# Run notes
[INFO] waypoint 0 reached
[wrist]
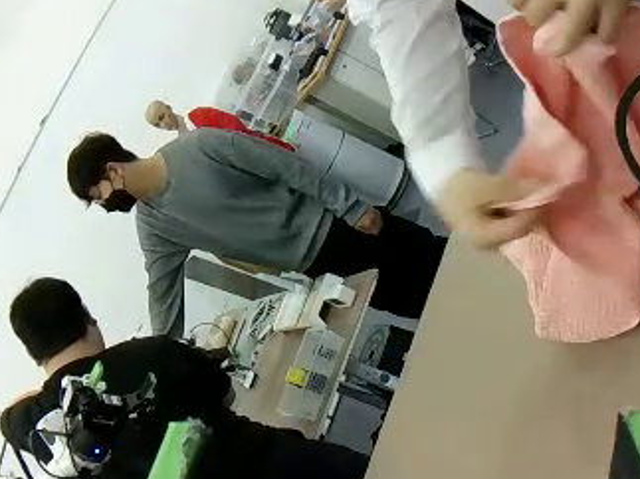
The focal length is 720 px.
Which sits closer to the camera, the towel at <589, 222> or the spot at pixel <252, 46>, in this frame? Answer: the towel at <589, 222>
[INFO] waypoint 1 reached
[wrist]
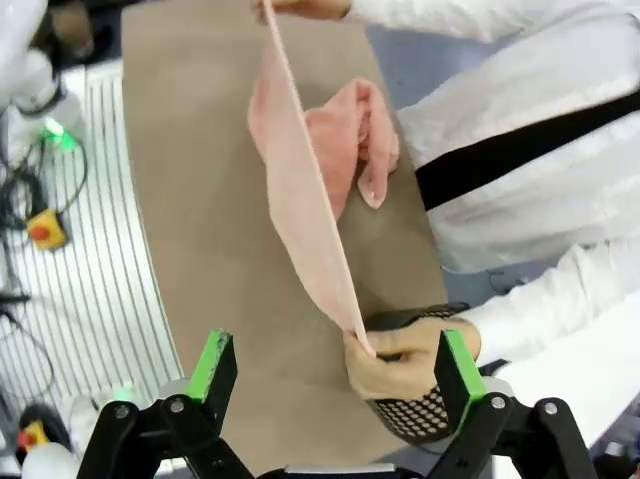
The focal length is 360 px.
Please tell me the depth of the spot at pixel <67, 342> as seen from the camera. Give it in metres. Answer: approx. 0.68 meters
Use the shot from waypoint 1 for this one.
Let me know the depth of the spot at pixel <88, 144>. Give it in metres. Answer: approx. 0.73 meters
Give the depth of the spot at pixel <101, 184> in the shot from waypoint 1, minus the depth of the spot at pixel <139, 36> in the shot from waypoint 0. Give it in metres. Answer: -4.10 meters
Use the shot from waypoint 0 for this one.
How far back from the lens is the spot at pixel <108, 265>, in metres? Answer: approx. 4.66 meters
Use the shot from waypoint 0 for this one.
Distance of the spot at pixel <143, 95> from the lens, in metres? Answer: approx. 4.82 meters
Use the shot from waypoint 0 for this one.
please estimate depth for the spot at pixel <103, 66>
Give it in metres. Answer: approx. 4.73 meters
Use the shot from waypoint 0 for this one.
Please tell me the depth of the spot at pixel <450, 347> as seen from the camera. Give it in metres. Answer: approx. 1.14 meters
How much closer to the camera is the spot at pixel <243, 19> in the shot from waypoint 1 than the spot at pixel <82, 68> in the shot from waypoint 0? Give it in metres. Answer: 3.94 meters
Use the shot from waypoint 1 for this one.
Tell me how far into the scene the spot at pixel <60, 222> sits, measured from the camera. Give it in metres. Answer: approx. 0.70 meters
